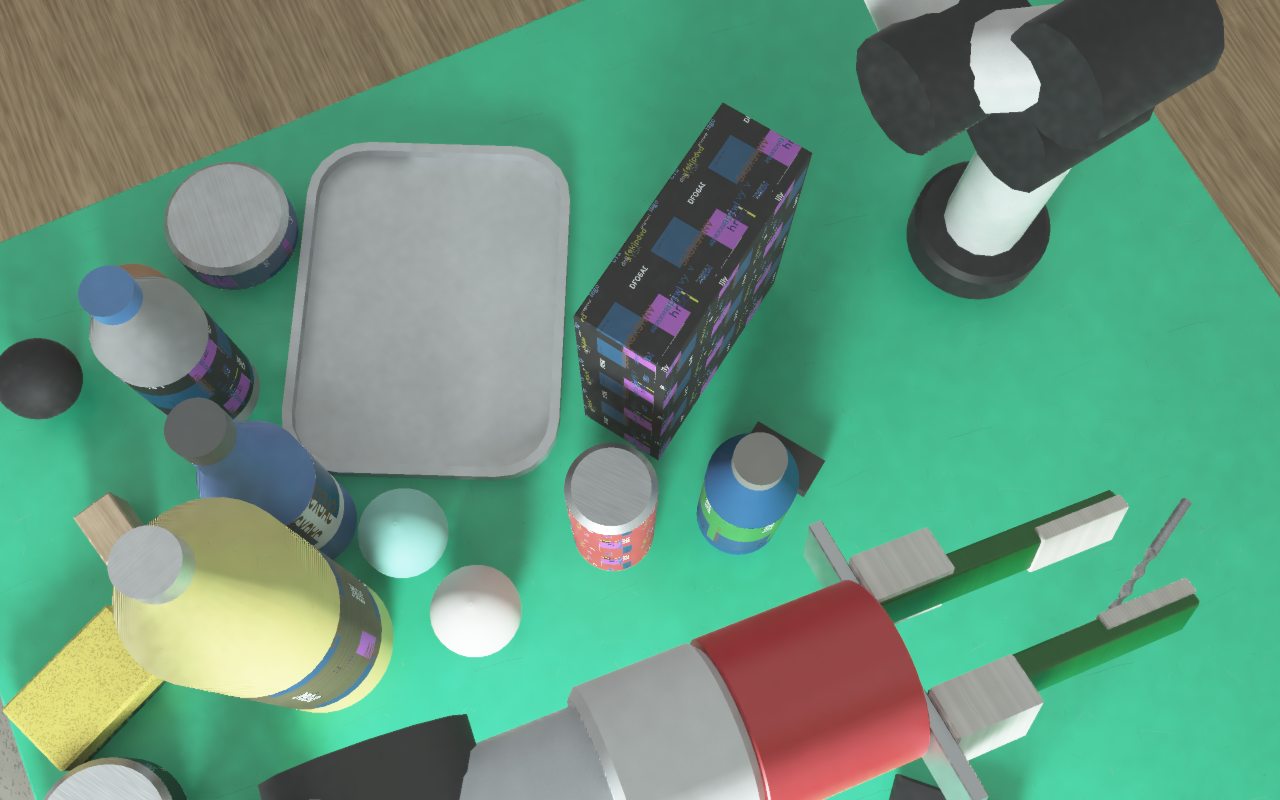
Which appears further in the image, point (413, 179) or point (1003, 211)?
point (413, 179)

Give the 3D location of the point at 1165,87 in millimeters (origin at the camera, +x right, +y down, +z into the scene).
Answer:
(262, -156, 621)

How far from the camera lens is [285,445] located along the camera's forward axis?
2.231ft

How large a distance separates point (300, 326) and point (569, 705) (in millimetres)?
495

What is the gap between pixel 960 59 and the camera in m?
0.657

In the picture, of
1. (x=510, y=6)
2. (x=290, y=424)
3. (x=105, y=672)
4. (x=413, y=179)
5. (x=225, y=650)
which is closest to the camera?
(x=225, y=650)

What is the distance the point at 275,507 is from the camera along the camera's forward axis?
67.7 centimetres

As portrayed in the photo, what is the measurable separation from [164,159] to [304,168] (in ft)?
3.089

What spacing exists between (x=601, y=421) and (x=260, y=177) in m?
0.289

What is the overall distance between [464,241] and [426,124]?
99 millimetres

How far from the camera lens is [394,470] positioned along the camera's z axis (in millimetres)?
821

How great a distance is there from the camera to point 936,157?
2.966ft

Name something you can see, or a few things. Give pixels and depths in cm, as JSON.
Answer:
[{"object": "can", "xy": [231, 225], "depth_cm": 84.5}, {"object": "bottle", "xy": [246, 609], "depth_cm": 54.8}]

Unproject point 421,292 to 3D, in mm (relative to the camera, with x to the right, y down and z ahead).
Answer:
(-152, -75, 867)

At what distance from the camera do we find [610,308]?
26.12 inches

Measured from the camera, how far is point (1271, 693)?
79.6cm

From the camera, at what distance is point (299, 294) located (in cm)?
85.6

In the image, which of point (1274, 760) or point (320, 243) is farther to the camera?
point (320, 243)
